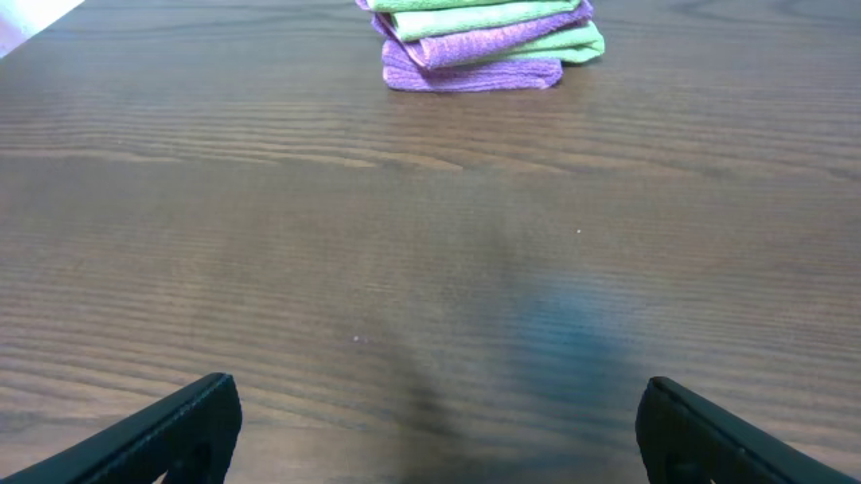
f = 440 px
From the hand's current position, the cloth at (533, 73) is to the right.
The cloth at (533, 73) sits 35.9 cm from the camera.
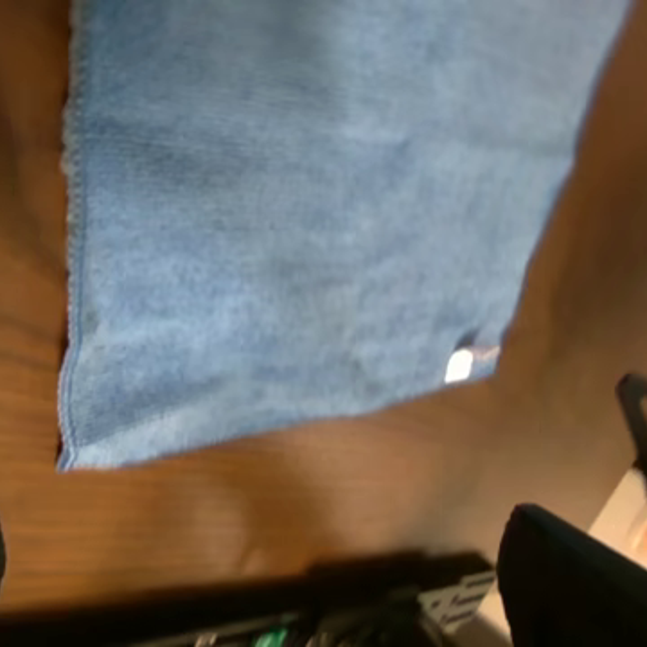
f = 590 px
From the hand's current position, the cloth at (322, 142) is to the right.
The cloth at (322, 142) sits 22.1 cm from the camera.
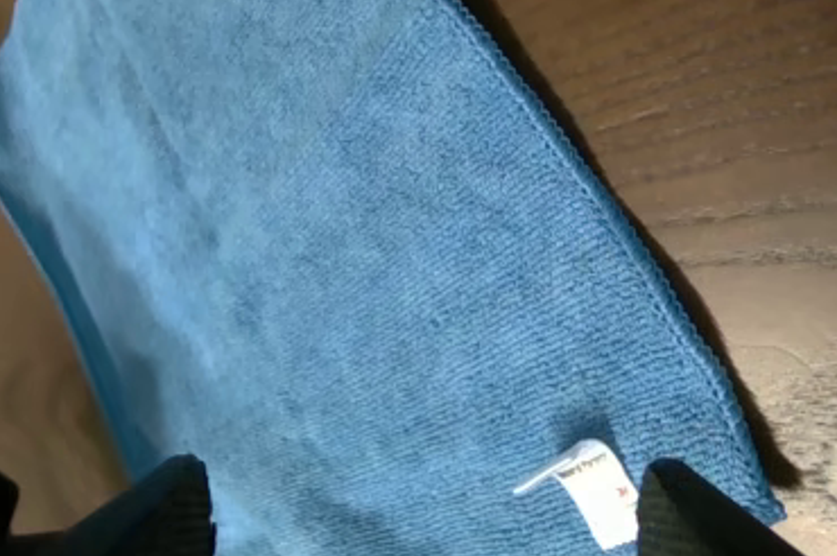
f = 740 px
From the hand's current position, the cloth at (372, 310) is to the left.
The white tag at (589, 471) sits 18.2 cm from the camera.
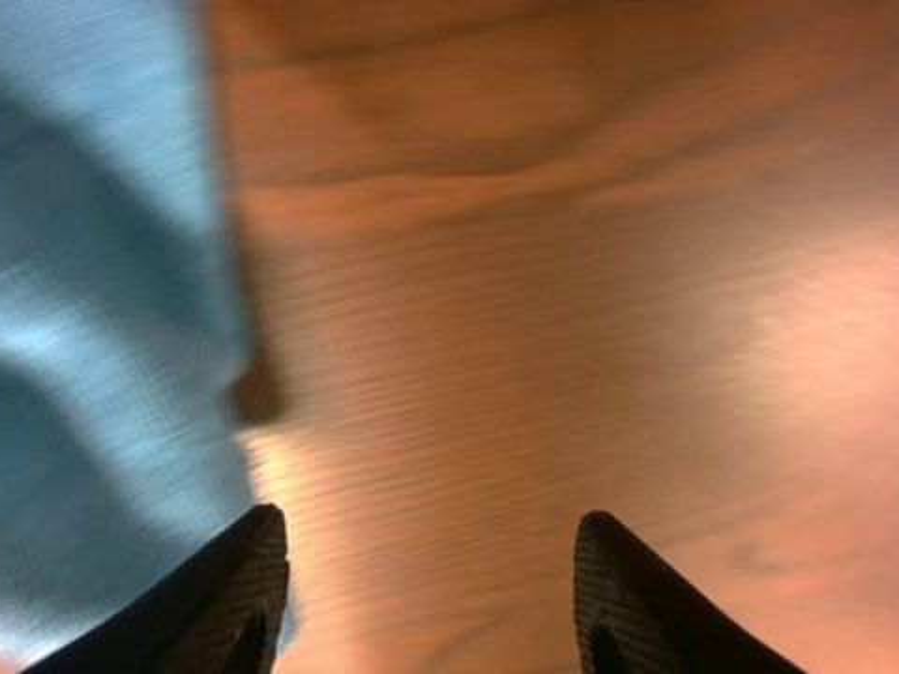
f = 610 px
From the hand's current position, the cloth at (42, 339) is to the left.
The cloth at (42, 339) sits 15.8 cm from the camera.
